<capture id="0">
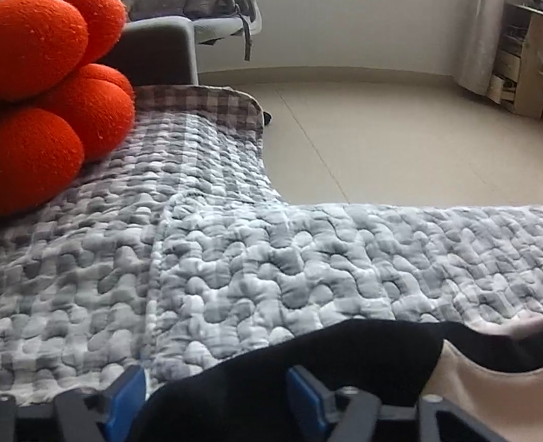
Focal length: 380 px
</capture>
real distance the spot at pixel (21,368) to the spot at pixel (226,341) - 13.3 cm
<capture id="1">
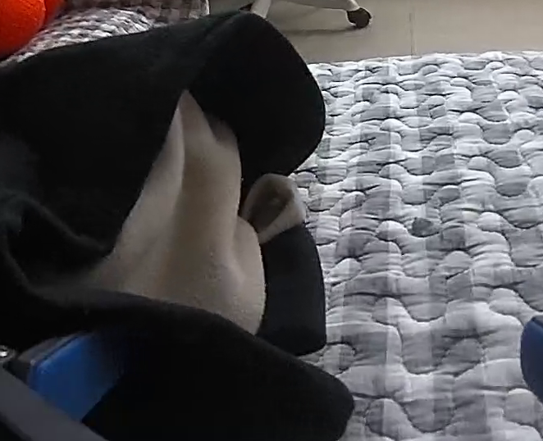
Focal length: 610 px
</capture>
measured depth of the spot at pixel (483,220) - 26.0 cm
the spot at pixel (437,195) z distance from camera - 28.2 cm
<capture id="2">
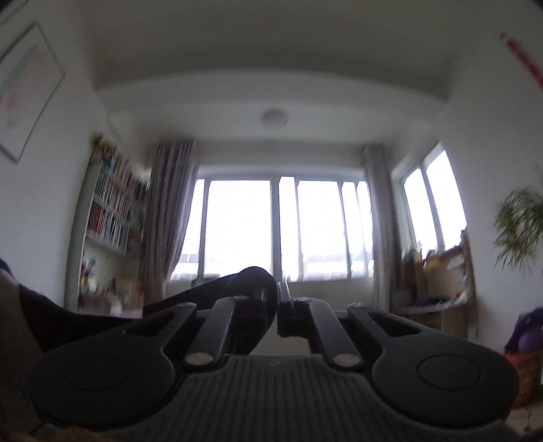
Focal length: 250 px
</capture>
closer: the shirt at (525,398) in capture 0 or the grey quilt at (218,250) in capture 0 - the shirt
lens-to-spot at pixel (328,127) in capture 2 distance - 257.3 cm
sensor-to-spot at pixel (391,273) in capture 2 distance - 235.8 cm
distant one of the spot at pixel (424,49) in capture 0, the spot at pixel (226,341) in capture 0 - the spot at pixel (424,49) in capture 0
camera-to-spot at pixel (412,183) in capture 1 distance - 29.4 cm
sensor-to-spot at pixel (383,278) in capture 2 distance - 227.7 cm
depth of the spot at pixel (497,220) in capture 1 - 25.7 cm
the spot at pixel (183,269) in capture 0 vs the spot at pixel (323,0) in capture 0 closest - the spot at pixel (183,269) in capture 0
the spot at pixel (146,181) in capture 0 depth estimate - 36.6 cm
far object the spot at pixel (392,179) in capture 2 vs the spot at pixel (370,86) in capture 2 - the spot at pixel (392,179) in capture 2
